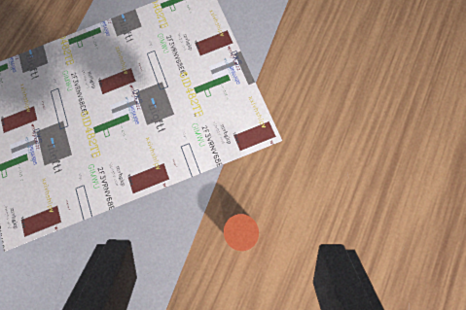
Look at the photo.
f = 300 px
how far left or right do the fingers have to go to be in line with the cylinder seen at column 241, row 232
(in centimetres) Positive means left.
-1.4

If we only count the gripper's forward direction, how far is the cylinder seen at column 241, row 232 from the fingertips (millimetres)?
105

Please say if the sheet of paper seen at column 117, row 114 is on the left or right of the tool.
left

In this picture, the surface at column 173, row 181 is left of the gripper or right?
left

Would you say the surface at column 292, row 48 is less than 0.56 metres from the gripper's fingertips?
yes

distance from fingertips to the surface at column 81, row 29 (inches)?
13.1

